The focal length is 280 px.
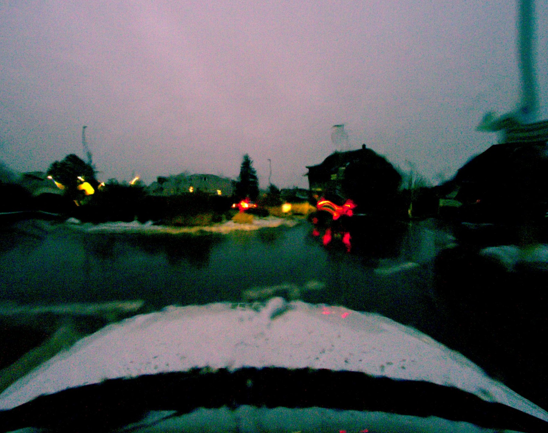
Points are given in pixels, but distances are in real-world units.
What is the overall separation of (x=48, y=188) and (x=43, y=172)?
308 centimetres

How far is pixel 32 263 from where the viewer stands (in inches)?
227

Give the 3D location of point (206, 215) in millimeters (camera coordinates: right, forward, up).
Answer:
(-3072, 12520, 47)

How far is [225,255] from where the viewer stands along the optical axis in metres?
7.08

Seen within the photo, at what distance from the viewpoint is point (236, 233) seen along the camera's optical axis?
1219 centimetres

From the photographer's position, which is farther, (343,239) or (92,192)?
(343,239)

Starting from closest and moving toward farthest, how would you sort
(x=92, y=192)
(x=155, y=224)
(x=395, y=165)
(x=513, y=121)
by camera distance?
1. (x=513, y=121)
2. (x=155, y=224)
3. (x=92, y=192)
4. (x=395, y=165)

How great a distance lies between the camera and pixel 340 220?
58.5ft

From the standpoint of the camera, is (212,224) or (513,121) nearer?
(513,121)

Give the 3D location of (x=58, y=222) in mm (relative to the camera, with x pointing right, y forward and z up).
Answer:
(-10312, 12668, -277)

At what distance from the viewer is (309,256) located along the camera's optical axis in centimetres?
714

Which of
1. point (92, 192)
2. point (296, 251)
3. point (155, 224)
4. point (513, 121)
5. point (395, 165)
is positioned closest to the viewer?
point (513, 121)

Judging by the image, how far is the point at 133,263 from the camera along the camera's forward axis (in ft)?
19.7

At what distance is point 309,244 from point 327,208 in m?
9.26

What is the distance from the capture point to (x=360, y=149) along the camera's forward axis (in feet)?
190

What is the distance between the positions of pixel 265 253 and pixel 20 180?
32.6 m

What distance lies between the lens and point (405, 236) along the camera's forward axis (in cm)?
2547

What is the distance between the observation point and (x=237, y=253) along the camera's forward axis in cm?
737

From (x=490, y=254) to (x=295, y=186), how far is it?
4123 cm

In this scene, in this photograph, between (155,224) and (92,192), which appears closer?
(155,224)

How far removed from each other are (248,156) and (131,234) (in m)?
69.9

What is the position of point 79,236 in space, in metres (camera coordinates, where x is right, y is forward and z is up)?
(-7.90, 10.83, -0.79)

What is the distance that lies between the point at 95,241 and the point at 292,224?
32.1 feet
